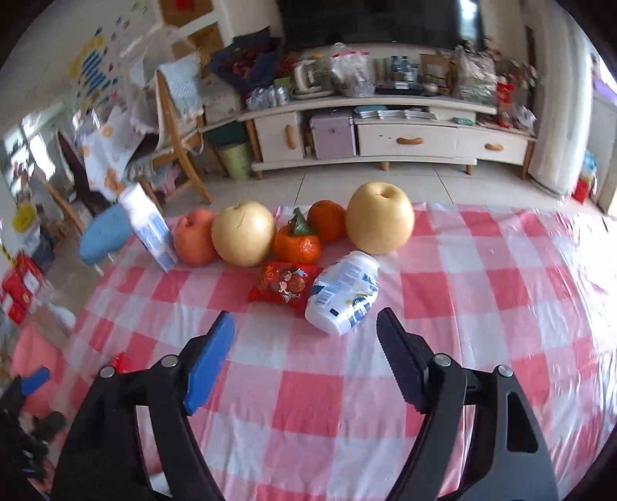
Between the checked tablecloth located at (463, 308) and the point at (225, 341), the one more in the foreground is the point at (225, 341).
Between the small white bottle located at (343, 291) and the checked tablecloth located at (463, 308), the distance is 129 millimetres.
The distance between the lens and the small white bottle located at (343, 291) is 211 millimetres.
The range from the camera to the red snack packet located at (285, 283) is 242 millimetres.
